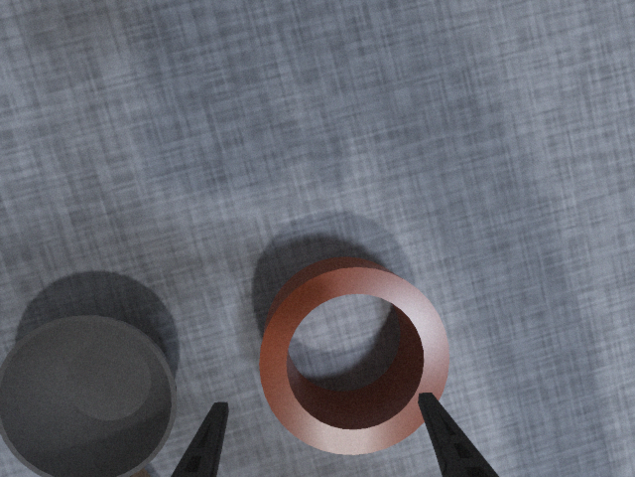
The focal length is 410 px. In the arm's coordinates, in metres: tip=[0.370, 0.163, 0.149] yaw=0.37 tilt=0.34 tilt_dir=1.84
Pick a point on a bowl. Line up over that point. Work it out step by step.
Bowl: at (86, 398)
Where the gripper would land: (306, 312)
Error right in the picture: about -0.141 m
Error up in the picture: about -0.048 m
Picture right, in the arm's axes = (cos(yaw), sin(yaw)) = (cos(0.37), sin(0.37)) = (0.932, 0.362)
Picture up, in the arm's axes = (-sin(yaw), cos(yaw)) = (-0.362, 0.932)
Move = error right * picture right + error up * picture up = -0.141 * (0.932, 0.362) + (-0.048) * (-0.362, 0.932) = (-0.114, -0.096) m
New position = tip + move = (0.370, 0.163) + (-0.114, -0.096) = (0.256, 0.067) m
Length of the move = sqrt((-0.114)^2 + (-0.096)^2) = 0.149 m
Lined up to begin with (within 0.02 m)? 0.149 >= 0.02, so no
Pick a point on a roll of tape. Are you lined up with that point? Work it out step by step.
Roll of tape: at (374, 402)
Where the gripper would land: (306, 312)
Error right in the picture: about 0.038 m
Error up in the picture: about -0.052 m
Picture right, in the arm's axes = (cos(yaw), sin(yaw)) = (cos(0.37), sin(0.37)) = (0.932, 0.362)
Picture up, in the arm's axes = (-sin(yaw), cos(yaw)) = (-0.362, 0.932)
Move = error right * picture right + error up * picture up = 0.038 * (0.932, 0.362) + (-0.052) * (-0.362, 0.932) = (0.054, -0.035) m
New position = tip + move = (0.370, 0.163) + (0.054, -0.035) = (0.424, 0.128) m
Length of the move = sqrt(0.054^2 + (-0.035)^2) = 0.064 m
Lined up (within 0.02 m)? 0.064 >= 0.02, so no
